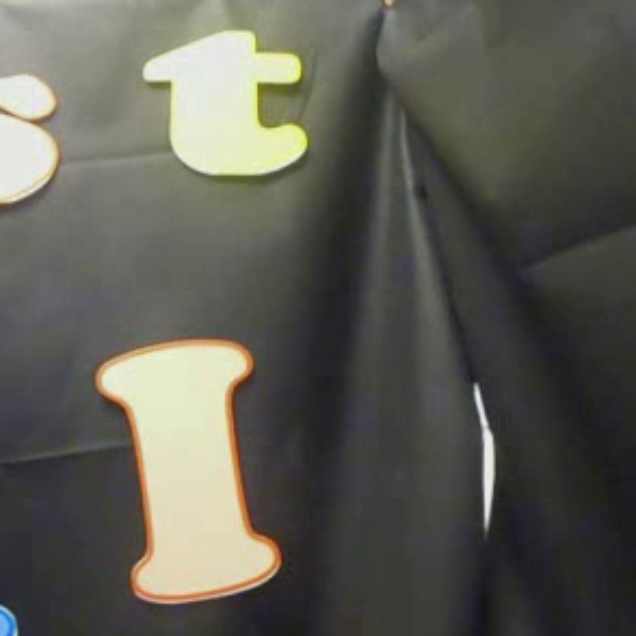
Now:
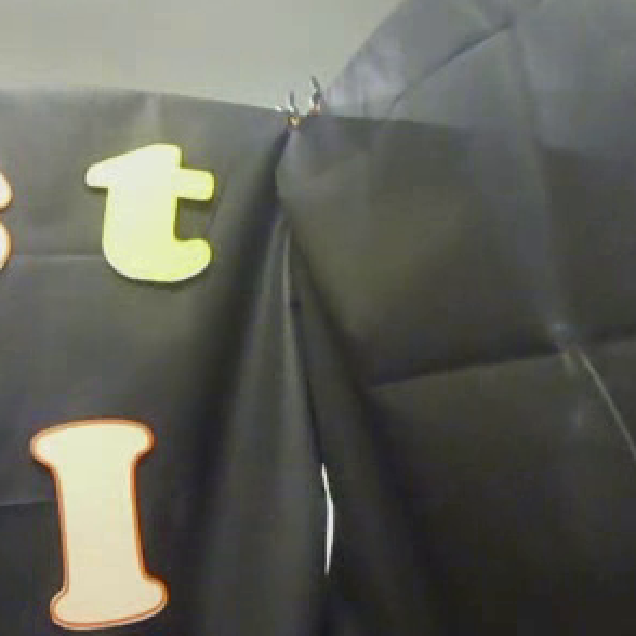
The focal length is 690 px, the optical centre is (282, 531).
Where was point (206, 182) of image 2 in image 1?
[291, 65]
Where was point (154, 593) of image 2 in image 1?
[264, 554]
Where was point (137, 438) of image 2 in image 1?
[231, 362]
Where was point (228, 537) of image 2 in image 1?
[359, 479]
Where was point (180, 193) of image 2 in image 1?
[260, 78]
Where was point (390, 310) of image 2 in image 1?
[535, 164]
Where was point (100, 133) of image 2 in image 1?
[154, 29]
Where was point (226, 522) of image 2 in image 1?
[355, 460]
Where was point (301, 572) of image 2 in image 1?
[454, 518]
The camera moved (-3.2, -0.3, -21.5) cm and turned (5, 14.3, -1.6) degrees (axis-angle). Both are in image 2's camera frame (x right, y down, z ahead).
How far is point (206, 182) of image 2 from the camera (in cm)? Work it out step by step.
Same point in image 1: (291, 65)
Lens distortion: too large to triangulate
Estimated depth ≈ 98.4 cm
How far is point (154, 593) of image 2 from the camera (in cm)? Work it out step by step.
Same point in image 1: (264, 554)
Lens distortion: too large to triangulate
Estimated depth ≈ 96.6 cm
